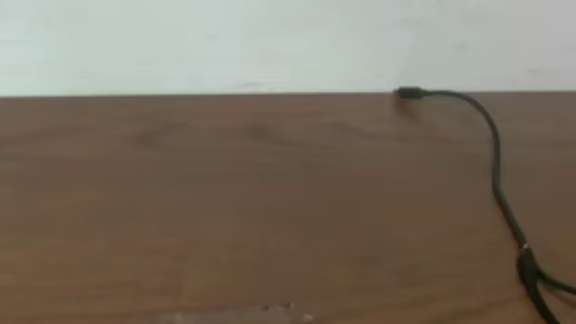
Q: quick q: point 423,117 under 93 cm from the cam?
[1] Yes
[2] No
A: [1]
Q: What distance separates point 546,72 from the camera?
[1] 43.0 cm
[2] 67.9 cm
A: [2]
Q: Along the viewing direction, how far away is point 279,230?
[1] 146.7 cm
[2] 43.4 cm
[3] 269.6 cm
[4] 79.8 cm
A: [2]
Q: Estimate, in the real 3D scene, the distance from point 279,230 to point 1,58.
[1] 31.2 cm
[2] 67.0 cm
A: [1]
